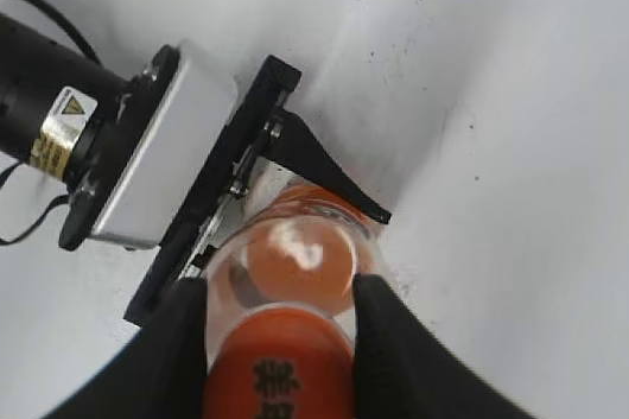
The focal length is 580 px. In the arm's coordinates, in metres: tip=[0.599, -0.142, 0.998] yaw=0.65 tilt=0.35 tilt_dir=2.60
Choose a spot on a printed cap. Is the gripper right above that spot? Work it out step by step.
Printed cap: pixel (279, 408)
Going straight down, the gripper lands at: (282, 324)
Gap right in the picture ≈ 0.001 m
Gap up in the picture ≈ -0.010 m
Picture right, in the arm's axes = (cos(yaw), sin(yaw)) = (cos(0.65), sin(0.65)) = (0.796, 0.605)
Picture up, in the arm's axes = (-sin(yaw), cos(yaw)) = (-0.605, 0.796)
Move = gap right * picture right + gap up * picture up = 0.001 * (0.796, 0.605) + (-0.010) * (-0.605, 0.796) = (0.007, -0.007) m
New position = tip + move = (0.599, -0.142) + (0.007, -0.007) = (0.606, -0.149) m
Length of the move = sqrt(0.007^2 + (-0.007)^2) = 0.010 m
Lined up (within 0.02 m)? 0.010 < 0.02, so yes
